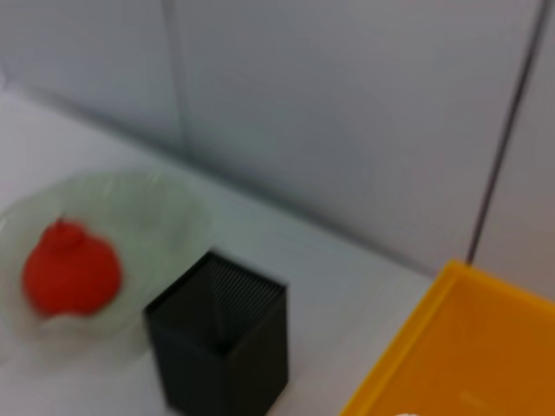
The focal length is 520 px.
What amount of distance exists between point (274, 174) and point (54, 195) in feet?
0.811

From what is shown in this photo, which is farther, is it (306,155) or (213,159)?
(213,159)

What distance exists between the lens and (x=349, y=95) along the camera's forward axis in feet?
1.710

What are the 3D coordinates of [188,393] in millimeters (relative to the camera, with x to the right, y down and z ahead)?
(-67, 131, 373)

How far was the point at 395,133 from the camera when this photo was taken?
1.675 feet

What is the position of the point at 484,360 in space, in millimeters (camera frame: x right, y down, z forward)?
(167, 126, 440)

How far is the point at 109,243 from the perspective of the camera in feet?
1.775

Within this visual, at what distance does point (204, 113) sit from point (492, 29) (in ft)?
1.177

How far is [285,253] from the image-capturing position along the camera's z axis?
0.566 m

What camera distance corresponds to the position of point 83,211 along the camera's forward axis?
57.8cm

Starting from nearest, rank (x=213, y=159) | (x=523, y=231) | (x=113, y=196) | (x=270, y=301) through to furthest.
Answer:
(x=270, y=301) → (x=523, y=231) → (x=113, y=196) → (x=213, y=159)

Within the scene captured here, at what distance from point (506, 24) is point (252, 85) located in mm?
277

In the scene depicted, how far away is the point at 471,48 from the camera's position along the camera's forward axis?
43.2 cm

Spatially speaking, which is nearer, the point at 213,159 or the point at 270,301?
the point at 270,301

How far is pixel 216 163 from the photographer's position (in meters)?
0.686

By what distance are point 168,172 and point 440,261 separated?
0.362 m

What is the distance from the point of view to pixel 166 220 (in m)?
0.574
